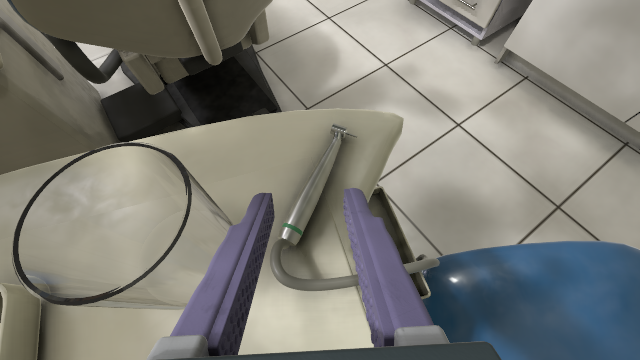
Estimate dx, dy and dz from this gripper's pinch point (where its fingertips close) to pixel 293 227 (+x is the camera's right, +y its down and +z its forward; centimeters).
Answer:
(-1.4, 2.4, 5.5)

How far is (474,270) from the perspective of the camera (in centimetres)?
42.9

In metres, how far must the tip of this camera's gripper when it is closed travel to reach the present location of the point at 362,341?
0.114

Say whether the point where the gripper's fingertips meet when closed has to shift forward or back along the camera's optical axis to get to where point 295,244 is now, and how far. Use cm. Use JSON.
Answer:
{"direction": "forward", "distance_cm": 5.7}

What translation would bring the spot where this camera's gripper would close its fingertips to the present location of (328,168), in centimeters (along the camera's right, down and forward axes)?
(1.4, -2.4, 8.4)

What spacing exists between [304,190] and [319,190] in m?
0.013

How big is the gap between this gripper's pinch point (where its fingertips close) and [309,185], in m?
0.074

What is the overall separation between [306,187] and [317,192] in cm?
1.0

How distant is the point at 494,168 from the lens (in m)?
1.056

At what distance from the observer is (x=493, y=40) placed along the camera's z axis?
1.387m

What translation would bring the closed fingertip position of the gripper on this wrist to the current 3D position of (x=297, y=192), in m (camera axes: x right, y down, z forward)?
(-0.014, -0.002, 0.089)

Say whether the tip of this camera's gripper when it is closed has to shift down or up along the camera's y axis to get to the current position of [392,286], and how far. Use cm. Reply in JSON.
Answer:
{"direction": "down", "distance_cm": 1.9}

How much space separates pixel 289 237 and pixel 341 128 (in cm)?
11.7

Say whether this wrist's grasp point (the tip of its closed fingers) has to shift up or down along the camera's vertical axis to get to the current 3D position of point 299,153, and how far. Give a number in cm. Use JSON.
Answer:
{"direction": "up", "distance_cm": 4.0}

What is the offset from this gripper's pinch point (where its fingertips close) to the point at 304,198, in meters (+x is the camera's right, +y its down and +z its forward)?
(-0.006, 0.002, 0.067)

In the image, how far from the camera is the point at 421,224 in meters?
0.962

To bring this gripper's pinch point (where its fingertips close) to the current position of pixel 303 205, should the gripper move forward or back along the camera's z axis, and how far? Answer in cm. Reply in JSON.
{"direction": "forward", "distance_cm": 6.4}

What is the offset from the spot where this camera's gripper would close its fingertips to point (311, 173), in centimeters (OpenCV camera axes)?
(-0.1, -2.0, 8.3)

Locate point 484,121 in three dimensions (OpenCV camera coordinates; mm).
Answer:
(685, -244, 1158)

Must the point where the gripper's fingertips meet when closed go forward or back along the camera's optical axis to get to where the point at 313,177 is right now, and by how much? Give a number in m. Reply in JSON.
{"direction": "forward", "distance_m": 0.077}
